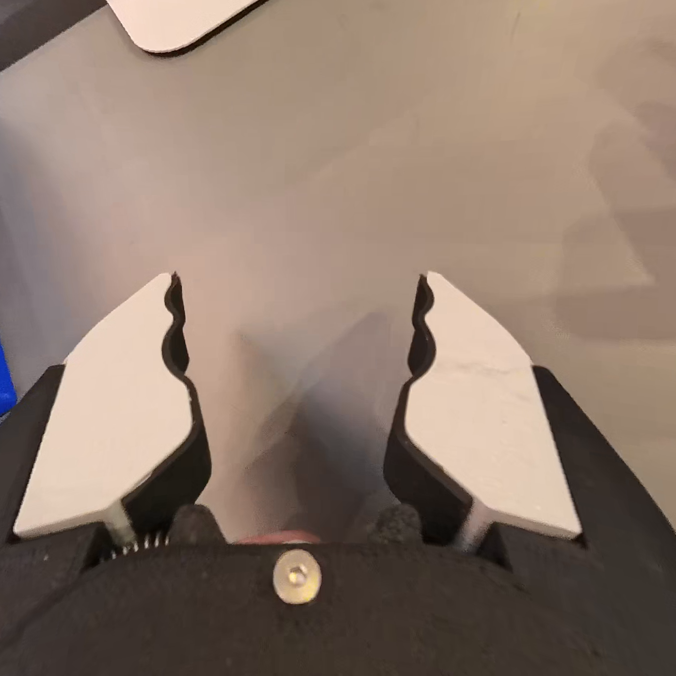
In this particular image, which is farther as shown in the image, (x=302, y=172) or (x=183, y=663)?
(x=302, y=172)

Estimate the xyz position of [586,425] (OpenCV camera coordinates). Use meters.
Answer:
(0.046, 0.016, 0.080)

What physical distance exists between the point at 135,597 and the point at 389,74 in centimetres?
21.5

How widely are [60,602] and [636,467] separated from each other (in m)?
0.158

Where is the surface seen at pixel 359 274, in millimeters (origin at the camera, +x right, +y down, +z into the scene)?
(8, -27, 163)

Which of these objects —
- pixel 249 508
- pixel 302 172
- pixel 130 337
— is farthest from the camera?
pixel 302 172

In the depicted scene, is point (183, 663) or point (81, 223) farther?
point (81, 223)

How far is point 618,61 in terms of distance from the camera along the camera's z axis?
170 millimetres

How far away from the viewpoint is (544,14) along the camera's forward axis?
179 millimetres

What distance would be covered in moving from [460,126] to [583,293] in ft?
0.286

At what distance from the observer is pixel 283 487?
14.9 centimetres

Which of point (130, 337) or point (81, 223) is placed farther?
point (81, 223)

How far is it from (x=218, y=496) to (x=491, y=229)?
0.491ft

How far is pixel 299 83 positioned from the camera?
0.617 ft

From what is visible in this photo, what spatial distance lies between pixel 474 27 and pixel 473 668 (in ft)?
0.771

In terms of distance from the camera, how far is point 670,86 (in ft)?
0.542

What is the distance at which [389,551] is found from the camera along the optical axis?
55mm

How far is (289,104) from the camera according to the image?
18.6 cm

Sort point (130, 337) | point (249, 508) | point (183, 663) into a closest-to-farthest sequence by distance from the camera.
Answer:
point (183, 663) < point (130, 337) < point (249, 508)

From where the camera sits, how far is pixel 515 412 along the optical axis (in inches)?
3.19

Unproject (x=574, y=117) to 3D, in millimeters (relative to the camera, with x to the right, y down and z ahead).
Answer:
(98, -94, 167)

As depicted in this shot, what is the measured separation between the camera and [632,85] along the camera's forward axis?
0.167 m

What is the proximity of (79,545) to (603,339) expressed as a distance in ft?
0.532
